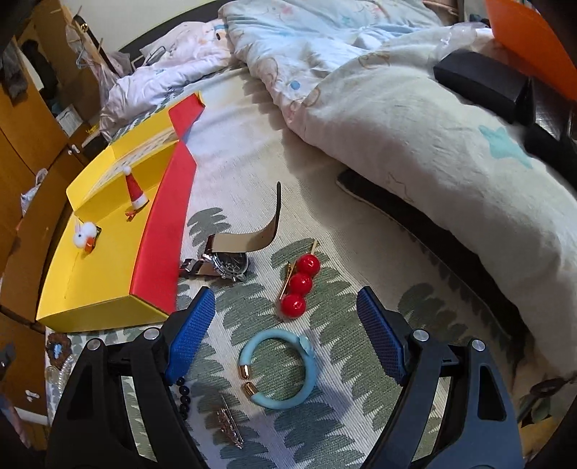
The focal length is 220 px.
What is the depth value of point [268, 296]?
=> About 18.2 centimeters
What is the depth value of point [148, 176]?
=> About 32.3 centimeters
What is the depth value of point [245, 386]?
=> About 13.8 centimeters
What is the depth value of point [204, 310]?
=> About 10.0 centimeters
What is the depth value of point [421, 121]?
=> About 12.6 centimeters
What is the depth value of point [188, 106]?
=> About 37.0 centimeters
